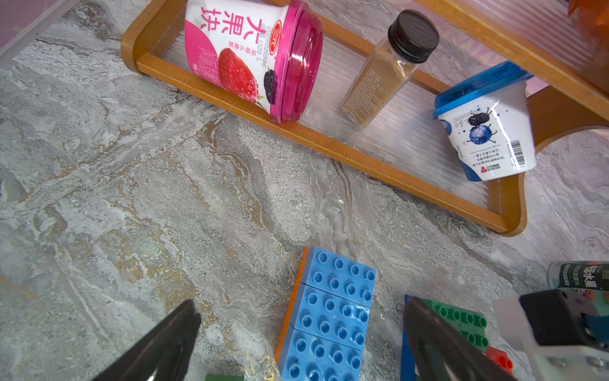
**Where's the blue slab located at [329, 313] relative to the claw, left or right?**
right

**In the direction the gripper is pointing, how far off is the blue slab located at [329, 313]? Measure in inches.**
2.1 inches

